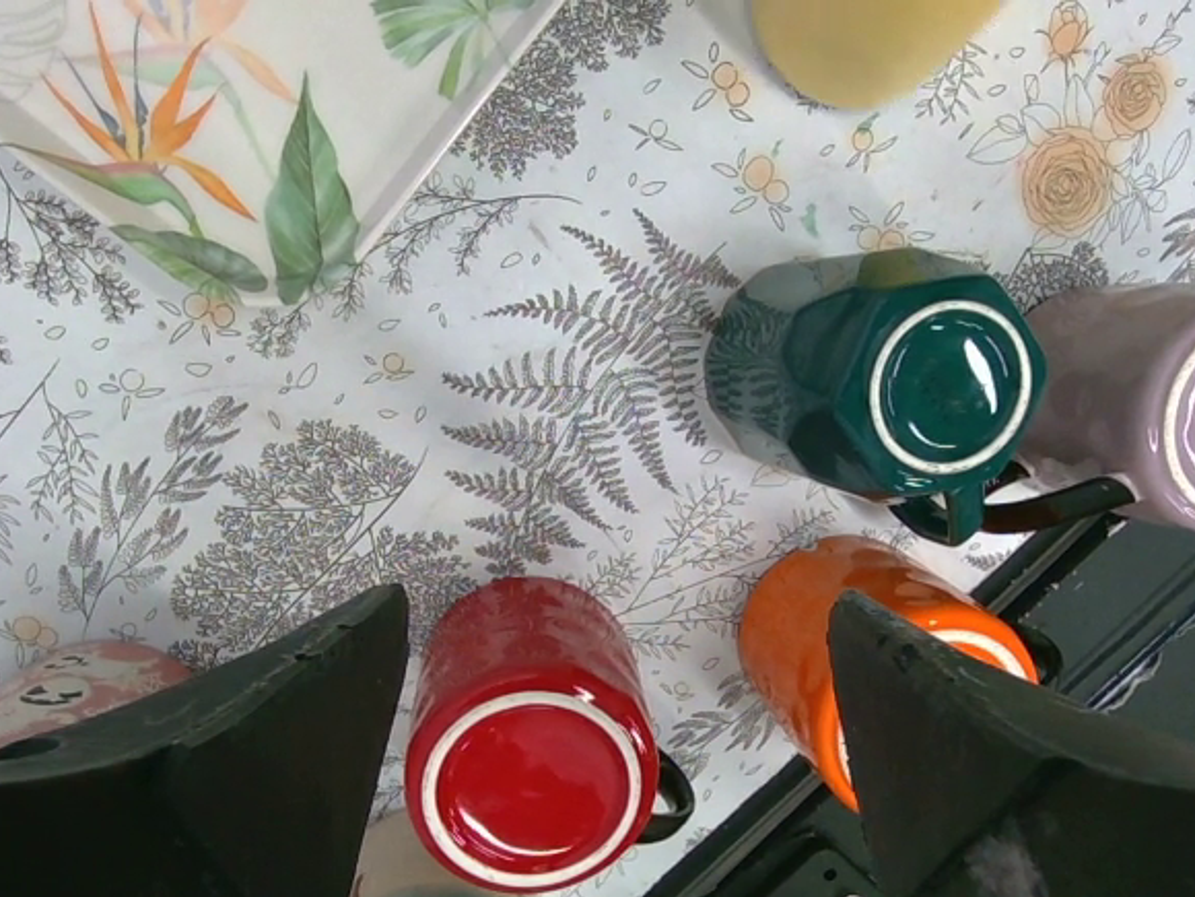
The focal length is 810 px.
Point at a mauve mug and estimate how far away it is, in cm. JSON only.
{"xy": [1152, 427], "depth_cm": 25.6}
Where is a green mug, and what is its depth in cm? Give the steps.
Pixel: (882, 376)
Edges: (823, 480), (929, 254)
Apparent size = √((929 - 823)² + (480 - 254)²) = 250 px
True size ≈ 7.0 cm
Distance from the camera = focal length × true size / apparent size = 810 × 7.0 / 250 = 22.7 cm
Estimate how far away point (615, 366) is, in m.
0.314
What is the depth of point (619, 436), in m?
0.320
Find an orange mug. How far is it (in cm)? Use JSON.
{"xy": [788, 613], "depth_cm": 30.7}
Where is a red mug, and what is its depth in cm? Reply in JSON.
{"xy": [540, 772], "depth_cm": 25.2}
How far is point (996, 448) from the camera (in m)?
0.220
